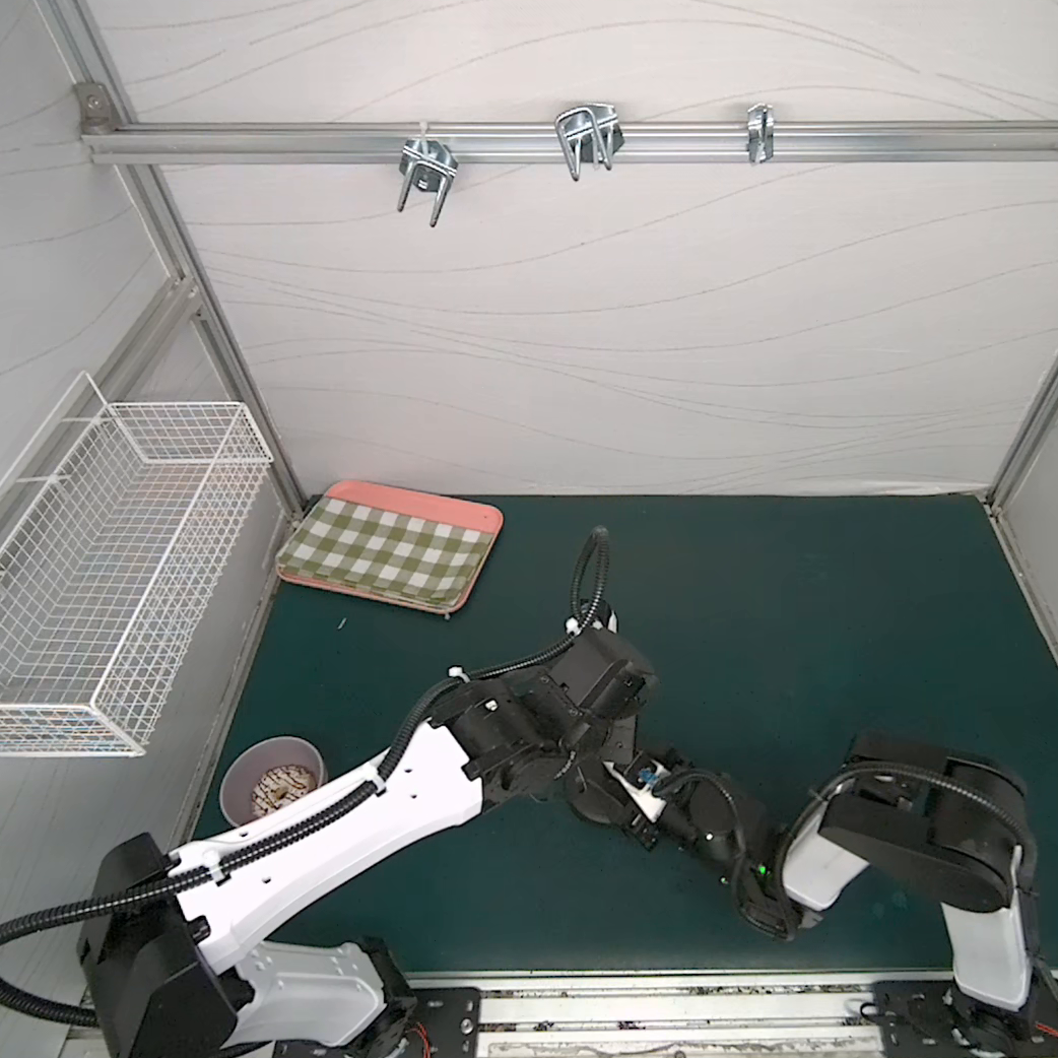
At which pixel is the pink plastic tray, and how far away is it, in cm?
(389, 500), 123.2 cm
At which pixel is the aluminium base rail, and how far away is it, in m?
(530, 1027), 0.769 m
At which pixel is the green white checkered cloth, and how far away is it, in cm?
(366, 549), 116.2 cm
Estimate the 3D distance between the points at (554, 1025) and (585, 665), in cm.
44.4
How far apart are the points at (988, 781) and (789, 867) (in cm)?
22.1
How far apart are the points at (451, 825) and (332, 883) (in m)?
0.085
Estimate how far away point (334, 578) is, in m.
1.120
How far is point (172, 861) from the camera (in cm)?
42.4
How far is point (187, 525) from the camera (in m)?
0.667
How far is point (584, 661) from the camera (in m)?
0.575
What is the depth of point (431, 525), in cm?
118.8
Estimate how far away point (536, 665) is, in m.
0.588
